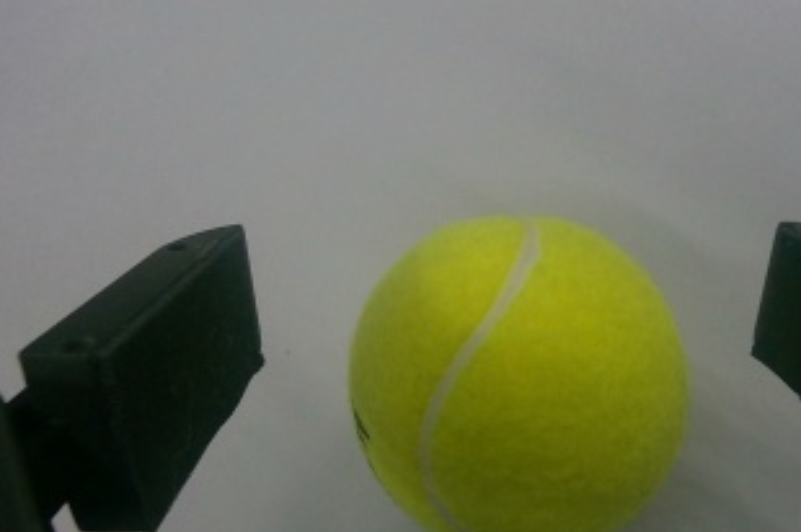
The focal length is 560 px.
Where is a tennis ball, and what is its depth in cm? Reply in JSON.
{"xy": [520, 386], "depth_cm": 8.5}
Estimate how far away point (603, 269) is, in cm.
9.5
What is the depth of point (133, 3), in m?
0.245
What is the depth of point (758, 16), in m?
0.167
